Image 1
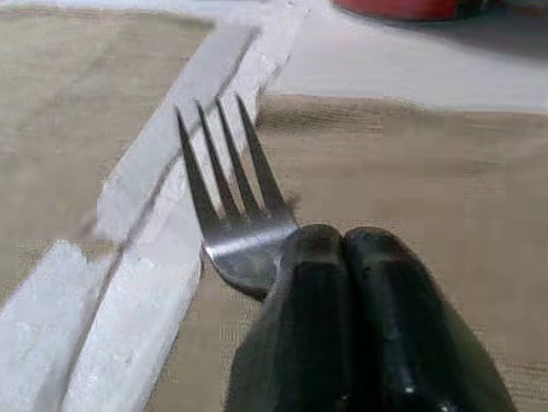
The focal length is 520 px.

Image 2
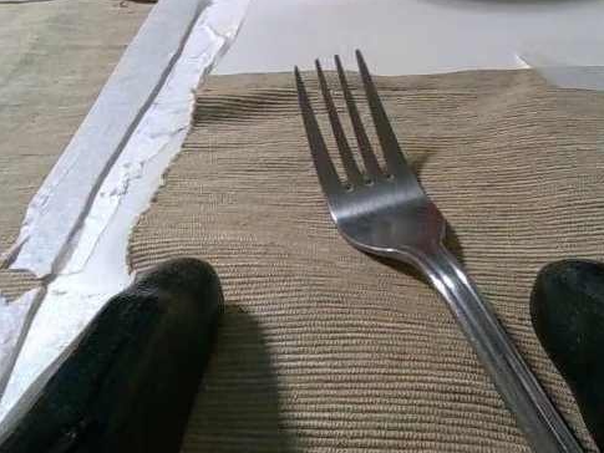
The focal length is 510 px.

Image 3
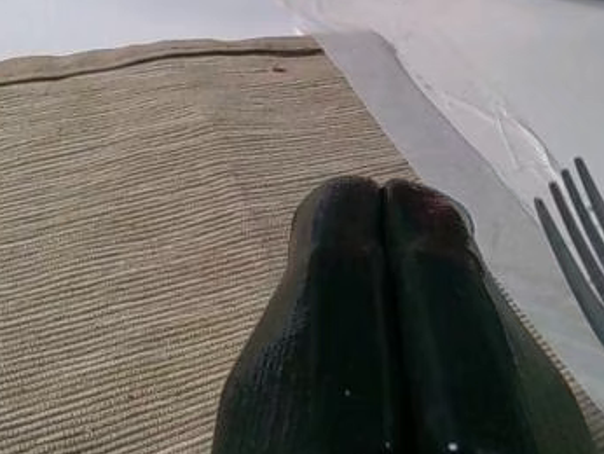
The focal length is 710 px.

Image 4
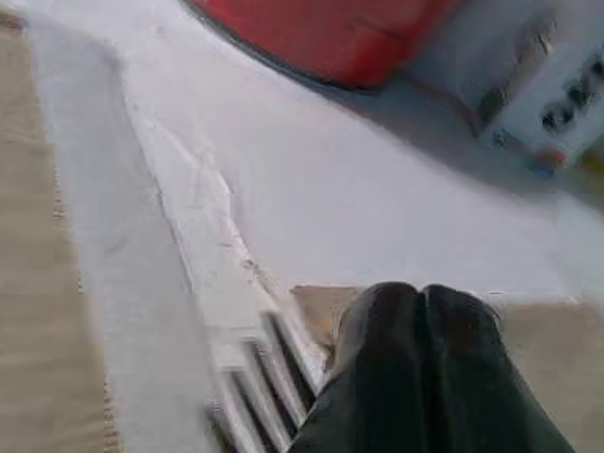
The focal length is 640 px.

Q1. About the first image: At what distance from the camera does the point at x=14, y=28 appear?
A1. Approximately 28.4 cm

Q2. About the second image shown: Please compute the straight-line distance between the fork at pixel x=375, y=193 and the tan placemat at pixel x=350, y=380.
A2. Approximately 5.6 cm

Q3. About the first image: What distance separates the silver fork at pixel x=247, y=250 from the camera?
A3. Approximately 13.7 cm

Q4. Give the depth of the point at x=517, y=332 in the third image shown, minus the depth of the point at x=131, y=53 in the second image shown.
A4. -15.4 cm

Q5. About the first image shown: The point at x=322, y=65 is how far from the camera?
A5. Approximately 24.9 cm

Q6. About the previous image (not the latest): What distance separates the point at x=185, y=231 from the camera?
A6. Approximately 15.4 cm

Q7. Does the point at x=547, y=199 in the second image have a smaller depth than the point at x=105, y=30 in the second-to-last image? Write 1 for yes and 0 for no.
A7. 1

